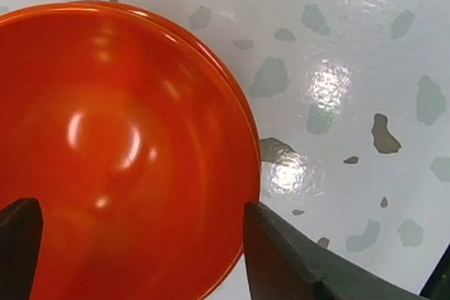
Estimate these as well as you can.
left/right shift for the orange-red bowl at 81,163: 2.5 centimetres to the left.
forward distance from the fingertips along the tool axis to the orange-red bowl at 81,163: 3.8 centimetres.
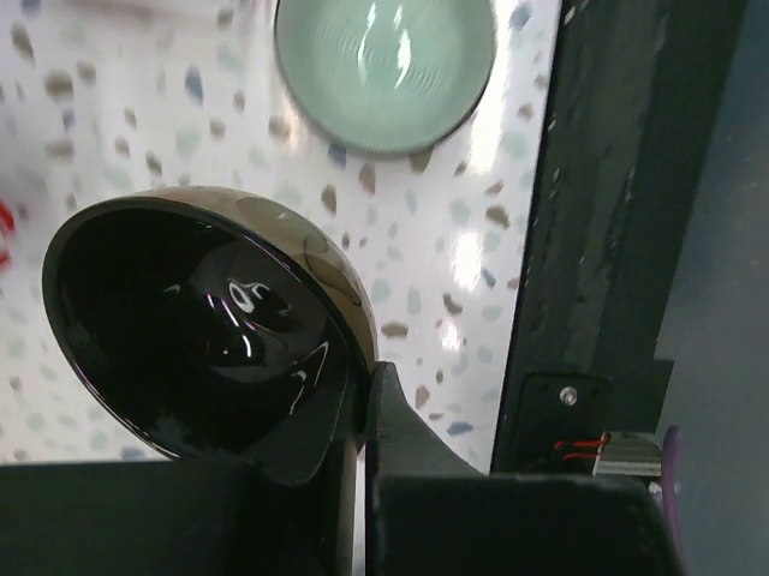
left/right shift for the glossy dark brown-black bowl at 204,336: 6.2 centimetres to the left.
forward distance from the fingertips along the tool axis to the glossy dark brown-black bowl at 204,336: 2.5 centimetres.
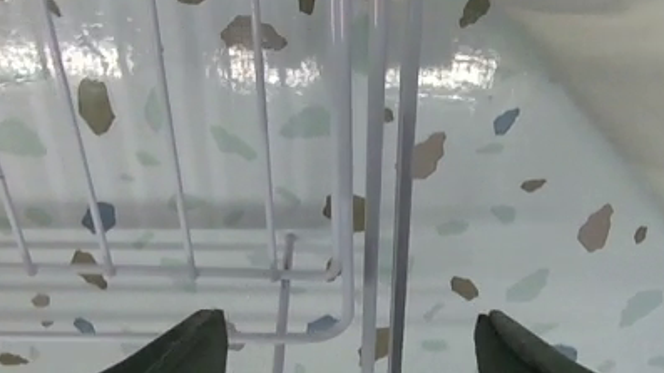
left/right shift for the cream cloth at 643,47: 7.5 centimetres to the right.
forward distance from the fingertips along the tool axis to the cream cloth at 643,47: 6.2 centimetres.
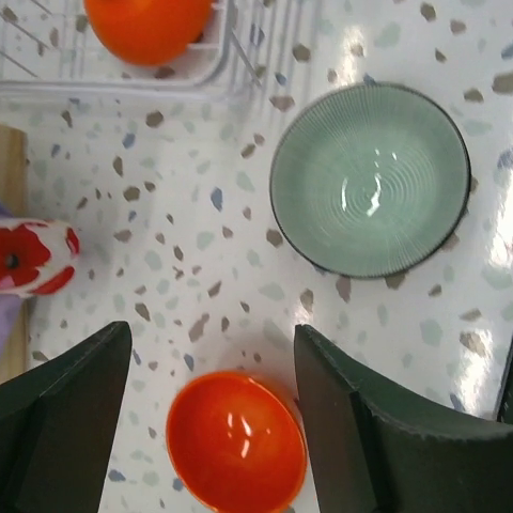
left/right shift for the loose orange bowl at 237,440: 1.1 centimetres to the right.
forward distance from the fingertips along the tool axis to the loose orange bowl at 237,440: 3.4 centimetres.
